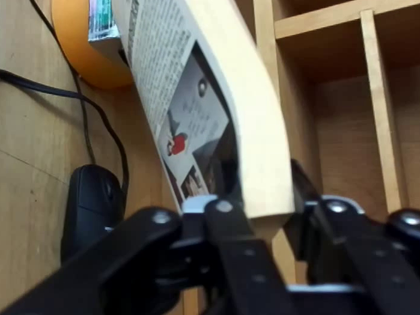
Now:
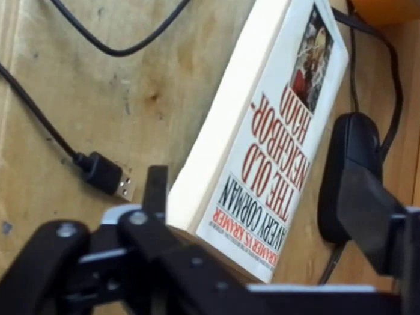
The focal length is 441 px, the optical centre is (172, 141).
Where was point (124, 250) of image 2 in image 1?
on the gripper
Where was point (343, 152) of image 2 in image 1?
[77, 202]
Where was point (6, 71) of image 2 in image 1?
out of view
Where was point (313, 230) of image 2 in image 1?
hidden
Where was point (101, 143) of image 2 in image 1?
out of view
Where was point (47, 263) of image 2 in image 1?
on the gripper
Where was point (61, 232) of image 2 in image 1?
on the gripper
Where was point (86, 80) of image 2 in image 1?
out of view
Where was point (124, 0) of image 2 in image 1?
out of view
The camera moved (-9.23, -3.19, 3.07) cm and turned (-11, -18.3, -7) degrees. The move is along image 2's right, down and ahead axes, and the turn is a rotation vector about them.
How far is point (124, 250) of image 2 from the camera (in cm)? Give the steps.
Same point in image 1: it moves with the camera, so can't triangulate
Depth: about 11.4 cm
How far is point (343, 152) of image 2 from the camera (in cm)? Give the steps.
Same point in image 1: (77, 202)
Lens distortion: small
Corrected for the turn = (77, 202) rotated by (11, 18.3, 7) degrees = (218, 113)
Disparity in x = 218 - 343 = -125 px
Pixels from centre = 218 - 172 = 46 px
Depth = (focal length * move right - pixels from centre * move ahead) / disparity = (441 * (-9.23) - 46 * 3.07) / (-125) = (-4070.43 - 141.22) / (-125) = -4211.65 / (-125) = 33.7 cm
